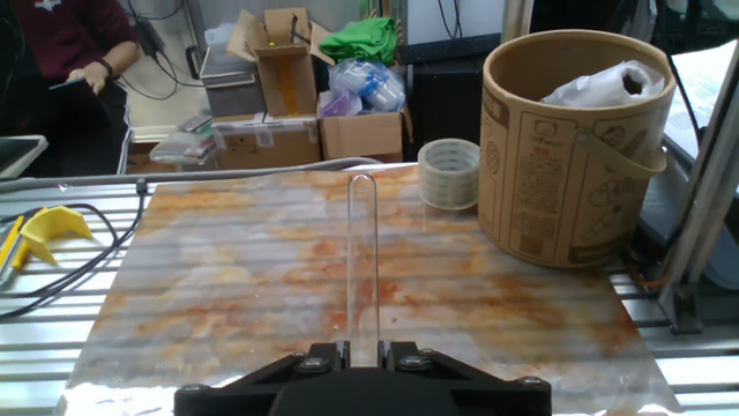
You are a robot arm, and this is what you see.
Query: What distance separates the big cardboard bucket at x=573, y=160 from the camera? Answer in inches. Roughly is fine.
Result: ~21 inches.
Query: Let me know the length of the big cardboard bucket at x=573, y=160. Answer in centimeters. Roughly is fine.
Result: ~28 centimeters.
